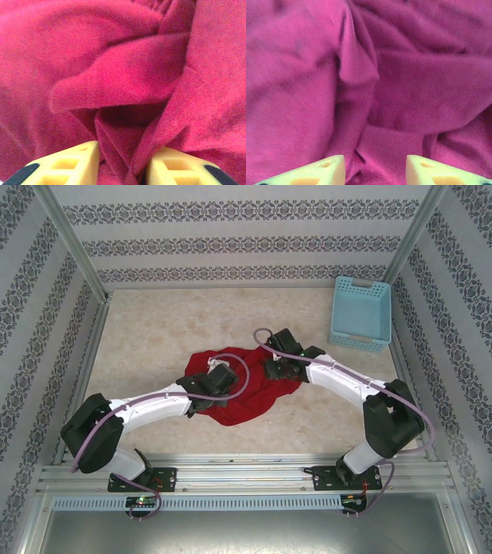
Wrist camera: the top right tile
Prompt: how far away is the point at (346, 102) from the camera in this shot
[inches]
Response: 5.6

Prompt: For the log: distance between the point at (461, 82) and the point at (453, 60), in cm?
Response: 1.8

